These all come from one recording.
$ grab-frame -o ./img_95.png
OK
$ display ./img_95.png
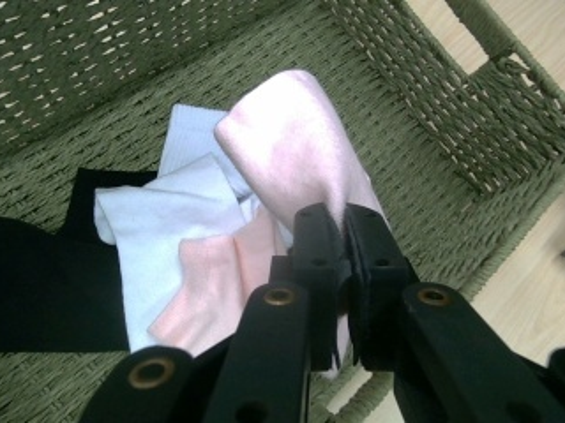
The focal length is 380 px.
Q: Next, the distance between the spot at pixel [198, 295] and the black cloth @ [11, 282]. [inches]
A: 4.5 inches.
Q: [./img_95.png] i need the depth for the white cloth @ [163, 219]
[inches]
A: 9.5 inches.
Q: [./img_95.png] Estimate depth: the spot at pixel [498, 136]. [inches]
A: 11.0 inches.
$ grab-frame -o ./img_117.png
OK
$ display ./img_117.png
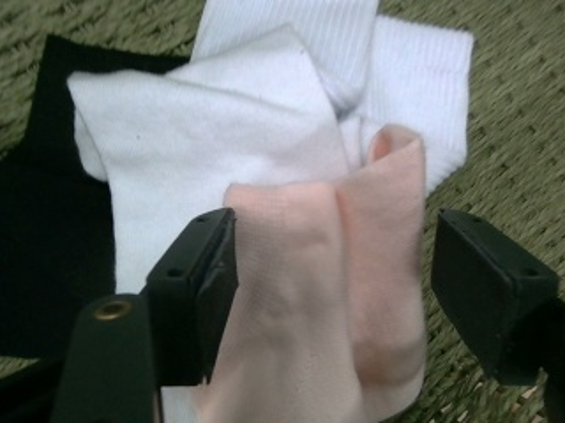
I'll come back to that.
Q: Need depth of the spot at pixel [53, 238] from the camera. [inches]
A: 5.1 inches.
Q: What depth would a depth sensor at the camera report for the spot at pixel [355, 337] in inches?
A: 4.4 inches.
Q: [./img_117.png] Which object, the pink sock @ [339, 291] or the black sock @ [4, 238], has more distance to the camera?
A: The black sock.
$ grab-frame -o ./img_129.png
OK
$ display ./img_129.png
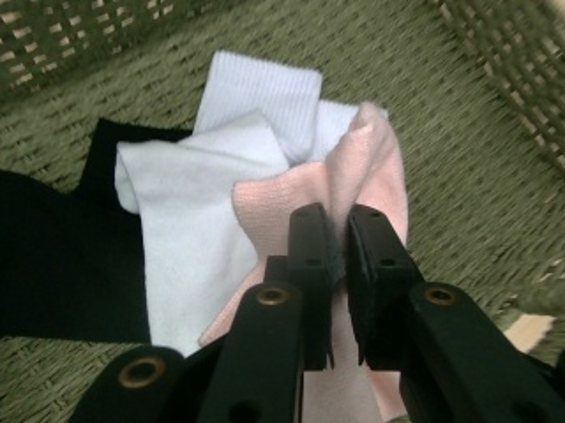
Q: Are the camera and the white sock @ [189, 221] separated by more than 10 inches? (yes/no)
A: No.
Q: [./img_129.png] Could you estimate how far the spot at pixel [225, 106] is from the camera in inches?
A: 9.1 inches.
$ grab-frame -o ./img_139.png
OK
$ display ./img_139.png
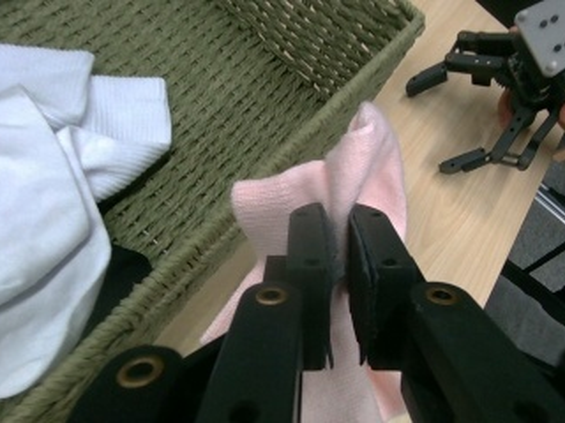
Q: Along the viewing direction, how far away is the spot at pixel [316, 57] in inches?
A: 12.0 inches.
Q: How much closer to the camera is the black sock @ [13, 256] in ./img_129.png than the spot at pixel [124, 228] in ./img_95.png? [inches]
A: 1.9 inches.
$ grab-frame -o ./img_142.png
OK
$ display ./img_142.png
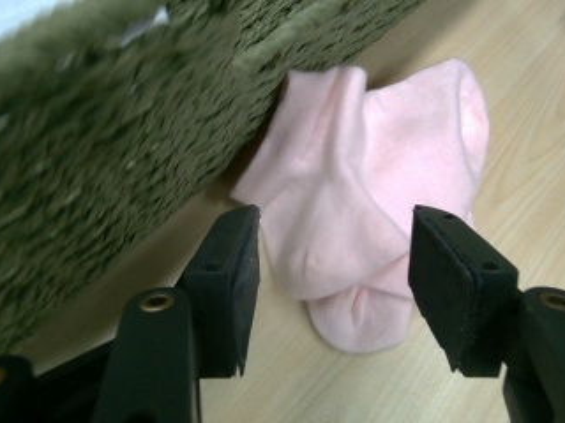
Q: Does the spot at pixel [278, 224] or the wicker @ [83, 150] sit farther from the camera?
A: The spot at pixel [278, 224].
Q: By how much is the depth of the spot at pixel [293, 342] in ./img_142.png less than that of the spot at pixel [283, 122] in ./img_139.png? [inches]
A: 5.6 inches.
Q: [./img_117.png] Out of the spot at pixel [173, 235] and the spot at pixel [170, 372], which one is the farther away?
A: The spot at pixel [173, 235].
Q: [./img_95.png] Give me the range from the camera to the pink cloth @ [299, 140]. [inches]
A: 5.1 inches.
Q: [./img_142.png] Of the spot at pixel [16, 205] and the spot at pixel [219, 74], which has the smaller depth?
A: The spot at pixel [16, 205].
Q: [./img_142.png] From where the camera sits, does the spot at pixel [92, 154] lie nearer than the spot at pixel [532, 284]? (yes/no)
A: Yes.
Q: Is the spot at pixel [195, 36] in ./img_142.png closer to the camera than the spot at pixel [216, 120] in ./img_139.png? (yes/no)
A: Yes.
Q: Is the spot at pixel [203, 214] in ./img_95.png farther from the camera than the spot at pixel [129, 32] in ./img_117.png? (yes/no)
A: Yes.
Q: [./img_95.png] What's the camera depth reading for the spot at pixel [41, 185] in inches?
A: 10.4 inches.
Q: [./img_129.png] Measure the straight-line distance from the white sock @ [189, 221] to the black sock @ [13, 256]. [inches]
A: 3.4 inches.
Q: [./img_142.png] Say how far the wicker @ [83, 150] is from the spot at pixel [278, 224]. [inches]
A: 3.9 inches.
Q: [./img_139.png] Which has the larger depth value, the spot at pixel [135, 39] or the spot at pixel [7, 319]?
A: The spot at pixel [135, 39].
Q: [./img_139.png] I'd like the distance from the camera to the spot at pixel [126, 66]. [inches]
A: 11.6 inches.
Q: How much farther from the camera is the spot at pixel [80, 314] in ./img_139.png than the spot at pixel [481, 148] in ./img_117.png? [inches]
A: 1.1 inches.
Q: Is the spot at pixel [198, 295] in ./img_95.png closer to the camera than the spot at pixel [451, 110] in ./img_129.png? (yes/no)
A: Yes.
